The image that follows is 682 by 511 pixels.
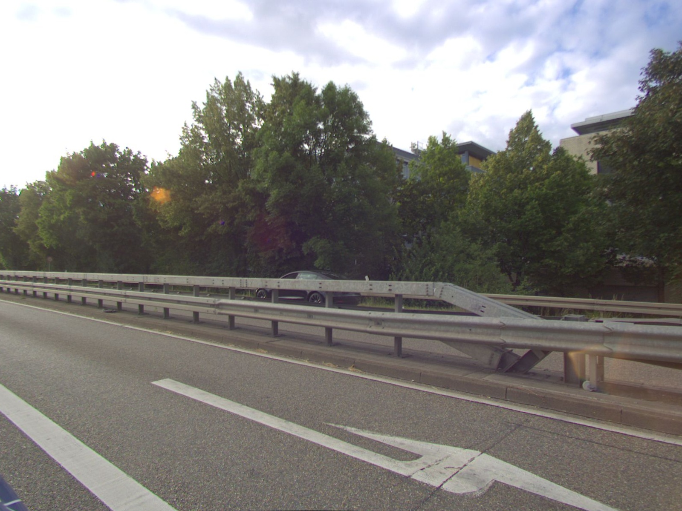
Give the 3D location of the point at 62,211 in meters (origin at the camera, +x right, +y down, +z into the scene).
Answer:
(-30.05, -4.61, 44.17)

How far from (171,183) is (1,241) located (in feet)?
143

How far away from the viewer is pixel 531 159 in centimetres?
2568

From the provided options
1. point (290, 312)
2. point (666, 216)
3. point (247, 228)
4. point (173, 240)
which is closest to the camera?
point (290, 312)

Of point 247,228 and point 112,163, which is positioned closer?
point 247,228

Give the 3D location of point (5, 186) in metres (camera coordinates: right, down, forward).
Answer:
(-48.71, -9.70, 58.82)

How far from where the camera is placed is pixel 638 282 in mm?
28725

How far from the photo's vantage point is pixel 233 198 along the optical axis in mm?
24250

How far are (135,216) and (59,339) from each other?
26326mm

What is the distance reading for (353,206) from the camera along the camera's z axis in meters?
20.3

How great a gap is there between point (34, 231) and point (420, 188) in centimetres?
4436

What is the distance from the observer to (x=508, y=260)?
923 inches

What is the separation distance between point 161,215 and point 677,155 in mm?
28364

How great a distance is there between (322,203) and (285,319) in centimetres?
1442

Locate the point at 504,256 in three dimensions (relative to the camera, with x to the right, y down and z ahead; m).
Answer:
(8.85, 0.05, 23.73)

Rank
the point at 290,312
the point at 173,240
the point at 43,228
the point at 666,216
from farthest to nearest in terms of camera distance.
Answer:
1. the point at 43,228
2. the point at 173,240
3. the point at 666,216
4. the point at 290,312

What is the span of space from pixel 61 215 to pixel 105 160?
826 centimetres

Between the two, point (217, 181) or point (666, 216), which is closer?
point (666, 216)

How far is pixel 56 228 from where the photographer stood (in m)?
40.3

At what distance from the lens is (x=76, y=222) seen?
3815 cm

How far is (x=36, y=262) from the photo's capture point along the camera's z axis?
57579 millimetres

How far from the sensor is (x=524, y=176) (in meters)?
24.3

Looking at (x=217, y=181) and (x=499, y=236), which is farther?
(x=217, y=181)
